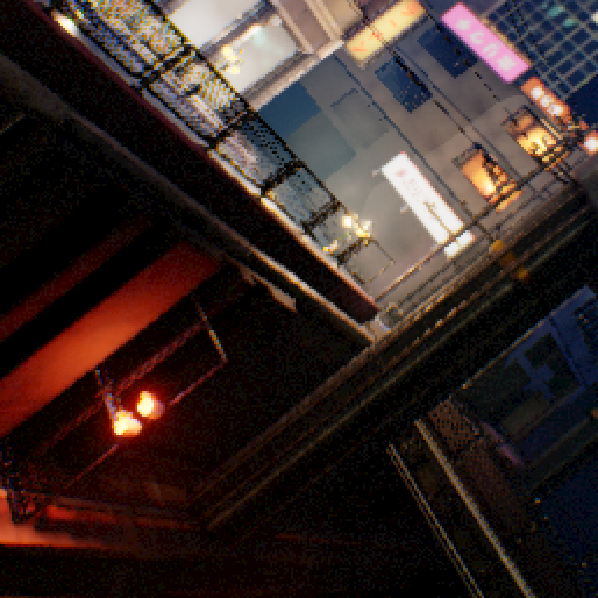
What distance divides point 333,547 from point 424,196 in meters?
15.3

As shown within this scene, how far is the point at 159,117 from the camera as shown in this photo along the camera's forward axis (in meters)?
13.3

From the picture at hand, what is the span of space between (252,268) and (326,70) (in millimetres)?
25935

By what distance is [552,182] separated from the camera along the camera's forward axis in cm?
3245

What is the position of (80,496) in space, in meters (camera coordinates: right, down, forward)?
(-4.64, 4.03, 18.62)

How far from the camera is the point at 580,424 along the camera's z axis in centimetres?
4352

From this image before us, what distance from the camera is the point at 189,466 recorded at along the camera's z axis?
2400 cm

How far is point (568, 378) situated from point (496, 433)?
23.8 ft

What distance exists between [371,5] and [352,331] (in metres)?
13.2

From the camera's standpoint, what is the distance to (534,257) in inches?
803

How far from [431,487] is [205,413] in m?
7.38

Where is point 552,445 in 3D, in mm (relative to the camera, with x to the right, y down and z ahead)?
(14616, 7964, 43940)

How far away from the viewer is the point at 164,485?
22.2 meters

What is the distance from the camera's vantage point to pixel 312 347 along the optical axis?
22.5 m

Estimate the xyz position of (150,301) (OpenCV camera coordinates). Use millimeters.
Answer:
(-2844, -121, 15578)

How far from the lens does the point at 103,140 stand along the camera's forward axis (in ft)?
41.3

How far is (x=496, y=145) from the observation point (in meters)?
34.5
